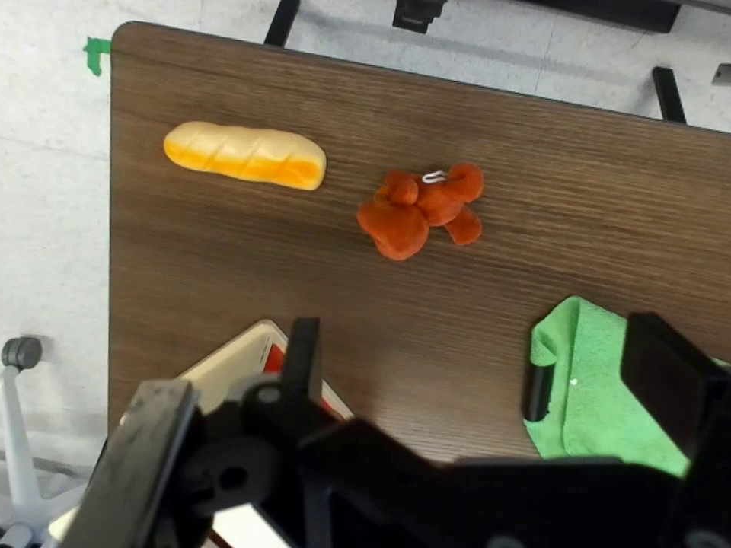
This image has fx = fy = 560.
Q1. Where along the depth axis is the spot at pixel <675, 389>, counting from the camera (inches)?
A1. 5.0 inches.

Q2. Estimate the camera's range to the spot at pixel <58, 200>. (Unit: inches)
A2. 46.7 inches.

Q3. Range to the spot at pixel <97, 507> (inches)?
A3. 3.2 inches.

Q4. I'd like to know which is nearer the camera: the spot at pixel <137, 314> or the spot at pixel <668, 224>.
A4. The spot at pixel <668, 224>.

